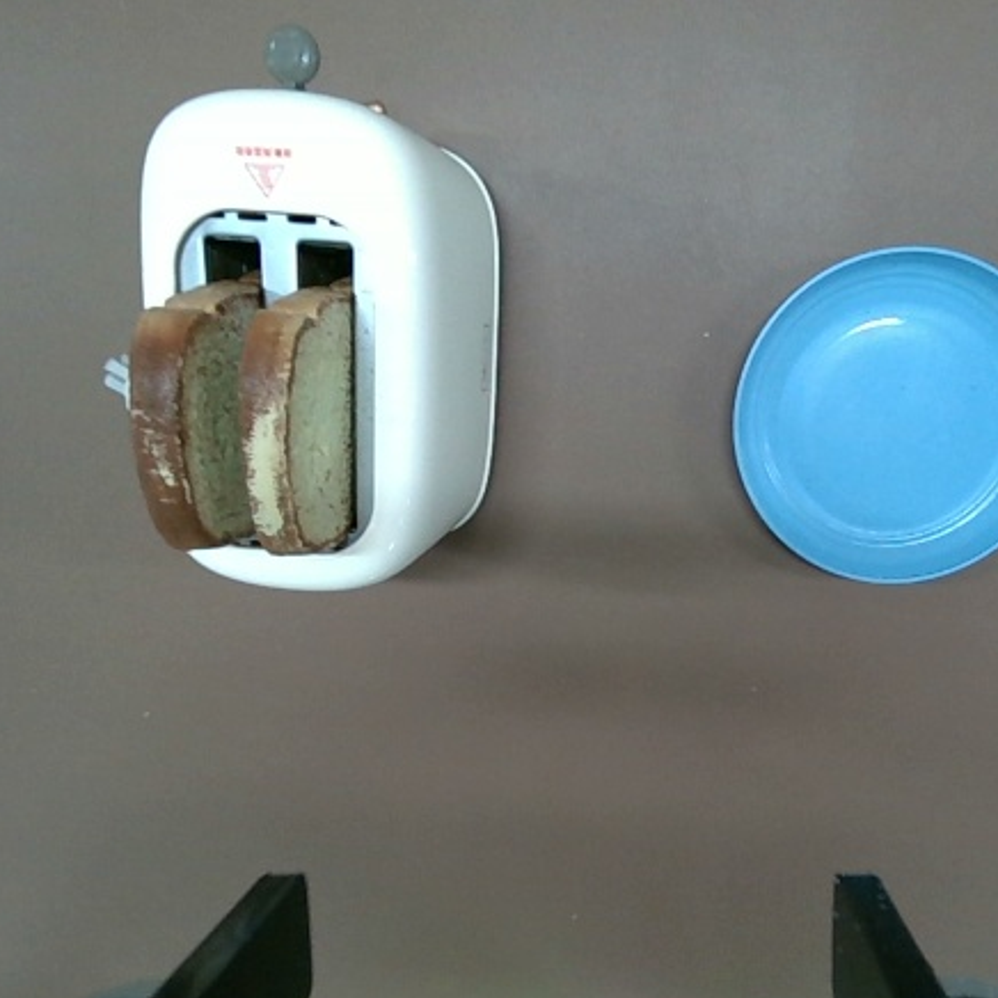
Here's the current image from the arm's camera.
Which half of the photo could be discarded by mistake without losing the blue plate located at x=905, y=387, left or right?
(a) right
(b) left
b
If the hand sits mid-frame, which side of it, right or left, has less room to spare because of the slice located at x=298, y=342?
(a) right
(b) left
b
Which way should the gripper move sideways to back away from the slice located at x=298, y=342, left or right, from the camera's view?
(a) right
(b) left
a
